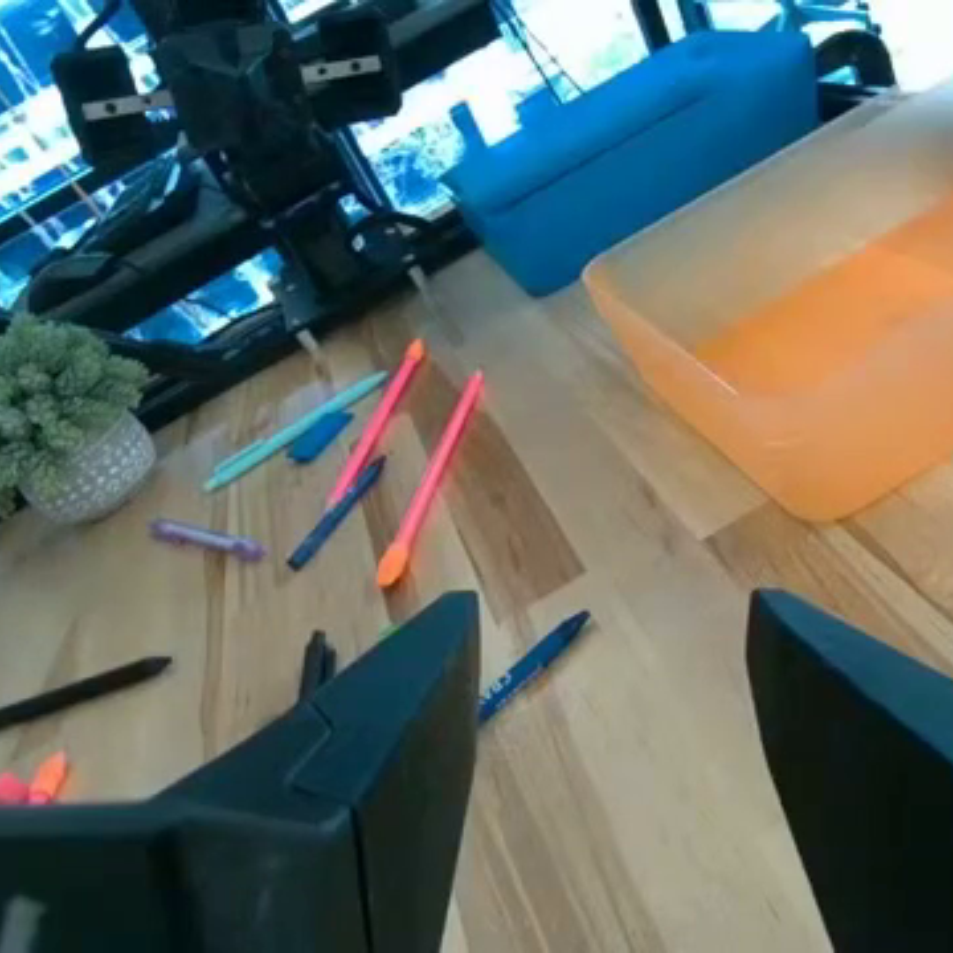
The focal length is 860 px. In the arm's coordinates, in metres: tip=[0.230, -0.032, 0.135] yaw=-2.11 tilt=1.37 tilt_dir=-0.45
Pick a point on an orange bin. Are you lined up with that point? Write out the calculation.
Orange bin: at (859, 305)
Spot straight below the gripper: below the picture
Offset right in the picture: about 0.097 m
Offset up in the picture: about 0.320 m
Picture right, in the arm's axes = (cos(yaw), sin(yaw)) = (cos(-2.11), sin(-2.11)) = (-0.513, -0.858)
Picture up, in the arm's axes = (-sin(yaw), cos(yaw)) = (0.858, -0.513)
Move = offset right * picture right + offset up * picture up = 0.097 * (-0.513, -0.858) + 0.320 * (0.858, -0.513) = (0.225, -0.247) m
Target = tip + move = (0.230, -0.032) + (0.225, -0.247) = (0.455, -0.279) m
Distance to move = sqrt(0.225^2 + (-0.247)^2) = 0.334 m
Lined up (within 0.02 m)? 0.334 >= 0.02, so no
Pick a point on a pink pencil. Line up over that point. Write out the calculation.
Pink pencil: at (395, 559)
Spot straight below the gripper: below the picture
Offset right in the picture: about -0.150 m
Offset up in the picture: about 0.241 m
Picture right, in the arm's axes = (cos(yaw), sin(yaw)) = (cos(-2.11), sin(-2.11)) = (-0.513, -0.858)
Picture up, in the arm's axes = (-sin(yaw), cos(yaw)) = (0.858, -0.513)
Move = offset right * picture right + offset up * picture up = -0.150 * (-0.513, -0.858) + 0.241 * (0.858, -0.513) = (0.284, 0.005) m
Target = tip + move = (0.230, -0.032) + (0.284, 0.005) = (0.514, -0.027) m
Distance to move = sqrt(0.284^2 + 0.005^2) = 0.284 m
Lined up before the move (within 0.02 m)? 0.284 >= 0.02, so no
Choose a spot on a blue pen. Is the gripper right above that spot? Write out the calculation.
Blue pen: at (565, 634)
Spot straight below the gripper: below the picture
Offset right in the picture: about -0.067 m
Offset up in the picture: about 0.162 m
Picture right, in the arm's axes = (cos(yaw), sin(yaw)) = (cos(-2.11), sin(-2.11)) = (-0.513, -0.858)
Picture up, in the arm's axes = (-sin(yaw), cos(yaw)) = (0.858, -0.513)
Move = offset right * picture right + offset up * picture up = -0.067 * (-0.513, -0.858) + 0.162 * (0.858, -0.513) = (0.173, -0.026) m
Target = tip + move = (0.230, -0.032) + (0.173, -0.026) = (0.403, -0.058) m
Distance to move = sqrt(0.173^2 + (-0.026)^2) = 0.175 m
Lined up (within 0.02 m)? 0.175 >= 0.02, so no
